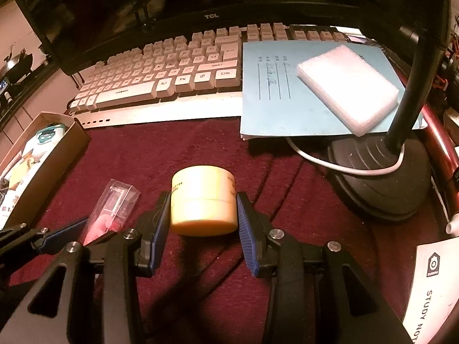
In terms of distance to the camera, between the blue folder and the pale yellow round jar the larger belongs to the blue folder.
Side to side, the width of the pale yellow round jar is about 37 mm.
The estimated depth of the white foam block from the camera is 119 mm.
